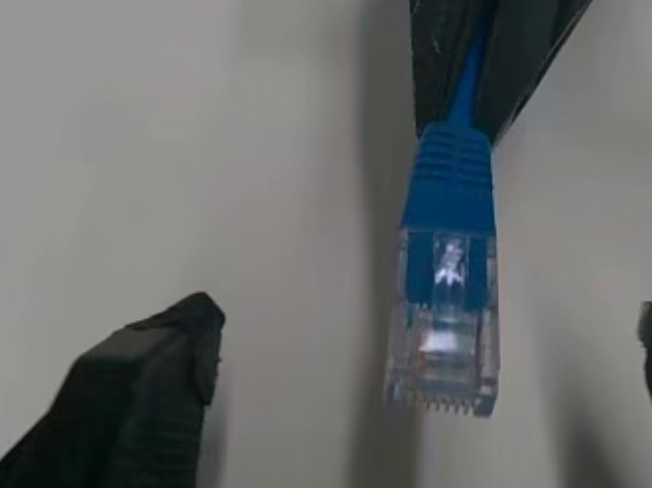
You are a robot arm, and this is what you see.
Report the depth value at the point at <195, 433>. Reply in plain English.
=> Approximately 0.095m.
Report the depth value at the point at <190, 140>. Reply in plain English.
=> Approximately 0.172m.
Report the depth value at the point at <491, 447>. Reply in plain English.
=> Approximately 0.125m.
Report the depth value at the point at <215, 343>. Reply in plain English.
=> Approximately 0.106m.
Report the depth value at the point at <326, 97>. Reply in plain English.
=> Approximately 0.176m.
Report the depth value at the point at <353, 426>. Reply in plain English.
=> Approximately 0.129m.
